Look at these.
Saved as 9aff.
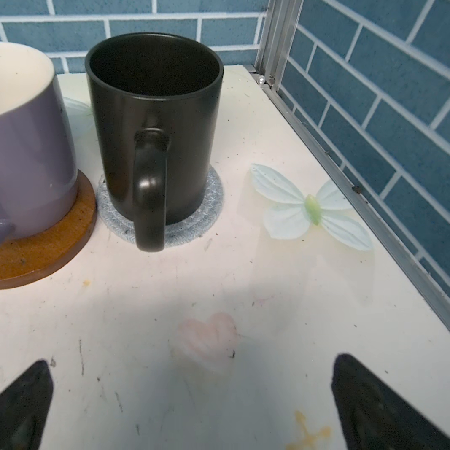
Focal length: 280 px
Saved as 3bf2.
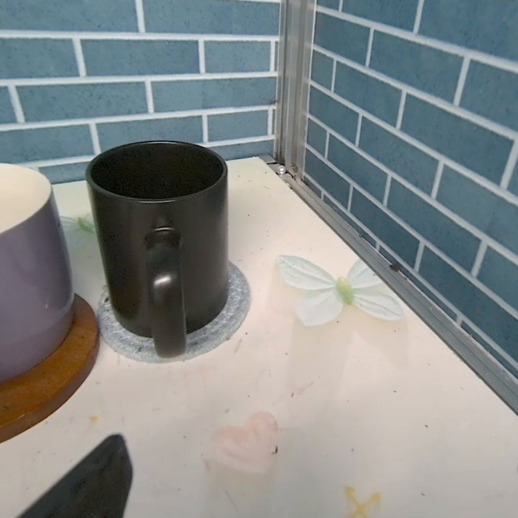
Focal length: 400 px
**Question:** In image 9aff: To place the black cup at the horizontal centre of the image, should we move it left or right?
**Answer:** Right.

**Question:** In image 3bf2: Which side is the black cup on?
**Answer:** Left.

